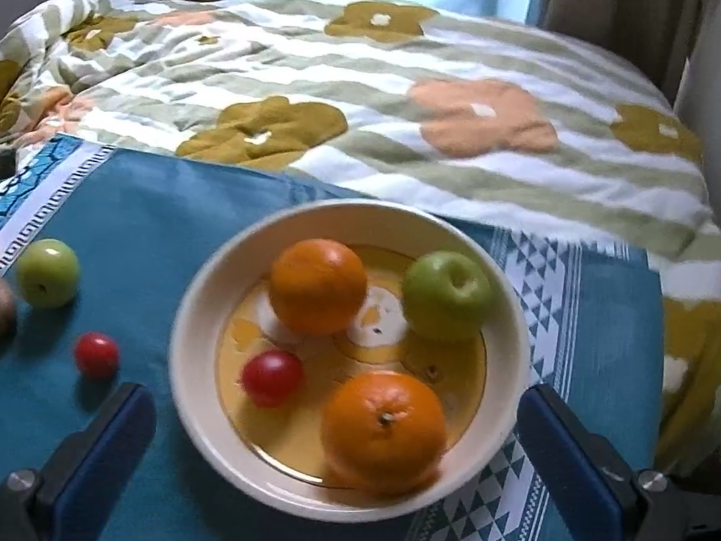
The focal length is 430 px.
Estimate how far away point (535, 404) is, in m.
0.097
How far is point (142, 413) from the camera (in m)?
0.101
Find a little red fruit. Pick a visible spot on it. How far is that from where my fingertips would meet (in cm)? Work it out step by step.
Where the fingertips would meet: pixel (337, 384), depth ≈ 12.9 cm
Little red fruit: pixel (272, 378), depth ≈ 22.1 cm
Ahead = object depth − fingertip depth = 22.1 − 12.9 = 9.2 cm
Right of the fingertips ≈ -3.4 cm
Down from the fingertips ≈ 2.3 cm
Total distance = √(ahead² + right² + down²) = √(9.2² + (-3.4)² + 2.3²) = 10.1 cm
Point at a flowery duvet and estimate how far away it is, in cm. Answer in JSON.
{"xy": [403, 103], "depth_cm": 74.1}
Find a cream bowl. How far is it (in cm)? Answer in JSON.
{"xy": [193, 405], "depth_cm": 21.0}
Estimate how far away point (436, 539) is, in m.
0.188
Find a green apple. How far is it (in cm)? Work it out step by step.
Position in the image: (446, 295)
Edge pixels: (408, 267), (481, 326)
Span in the image = √((481 − 408)² + (326 − 267)²) = 94 px
Real span ≈ 5.2 cm
Depth = focal length × real span / span in the image = 430 × 5.2 / 94 = 23.8 cm
